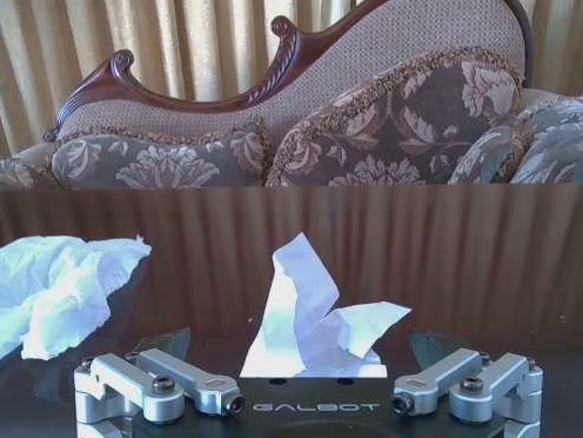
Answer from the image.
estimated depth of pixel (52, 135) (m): 1.68
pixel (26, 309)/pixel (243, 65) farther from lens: pixel (243, 65)
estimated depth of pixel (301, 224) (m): 0.39
